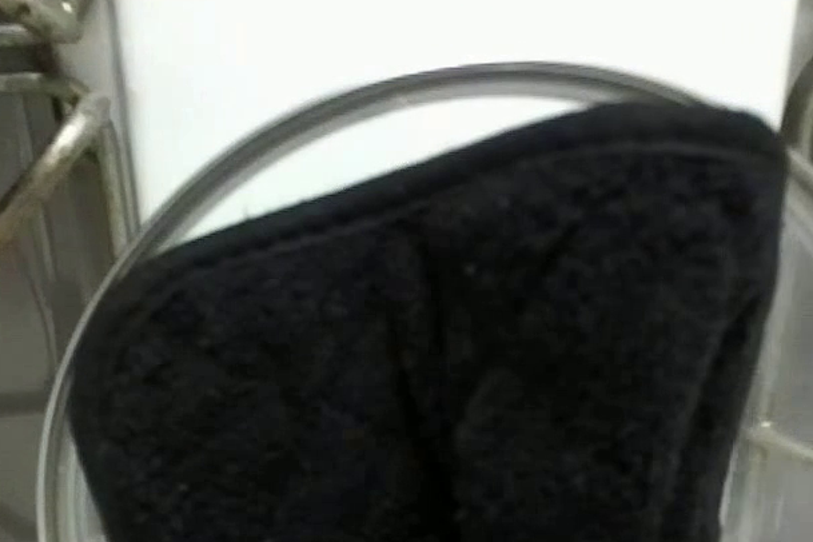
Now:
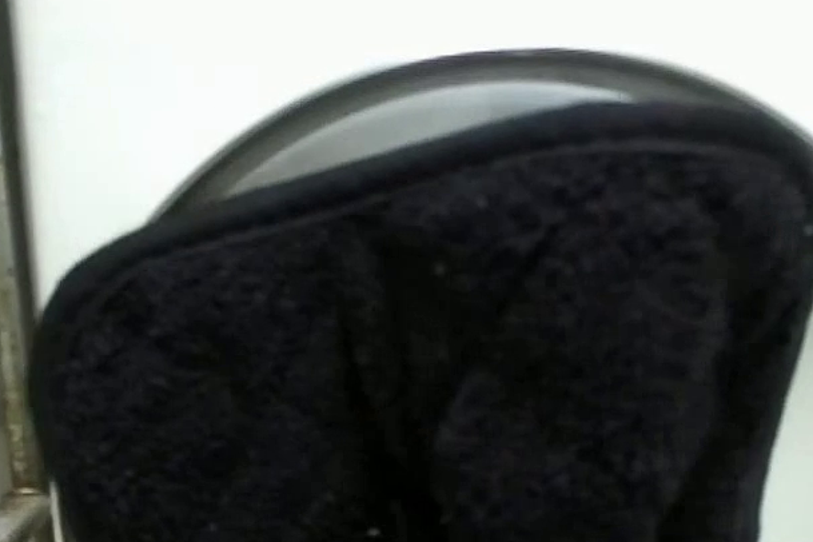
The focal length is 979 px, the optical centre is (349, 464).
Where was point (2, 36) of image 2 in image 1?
[126, 178]
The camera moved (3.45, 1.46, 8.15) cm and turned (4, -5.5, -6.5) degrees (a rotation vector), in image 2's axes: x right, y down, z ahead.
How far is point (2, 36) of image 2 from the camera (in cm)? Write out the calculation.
Match in image 1: (126, 178)
Lens distortion: small
Without the rotation = (126, 178) rotated by (-4, 5.5, 6.5) degrees = (255, 237)
Disparity in x = 255 - 2 = 253 px
Pixels from centre = 255 - 349 = -94 px
Depth = (focal length * move right - pixels from centre * move ahead) / disparity = (979 * 3.45 - (-94) * 8.15) / 253 = (3377.55 - (-766.1)) / 253 = 4143.65 / 253 = 16.4 cm
